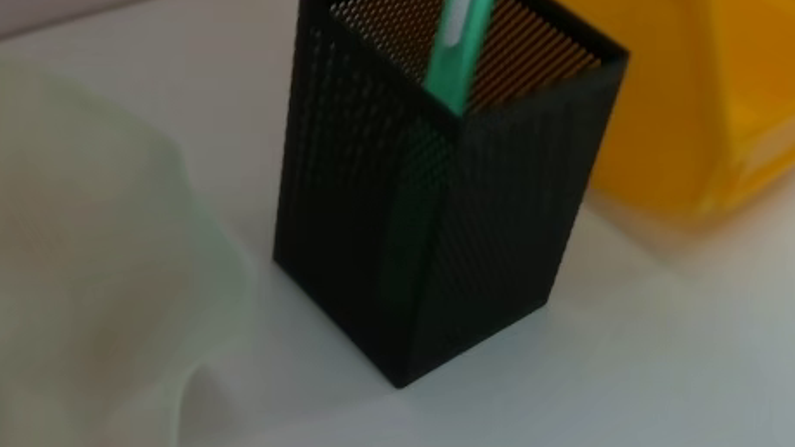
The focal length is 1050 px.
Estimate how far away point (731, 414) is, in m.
0.357
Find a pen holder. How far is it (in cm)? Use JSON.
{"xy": [426, 217], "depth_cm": 29.2}
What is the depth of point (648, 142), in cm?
39.8
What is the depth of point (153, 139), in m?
0.319
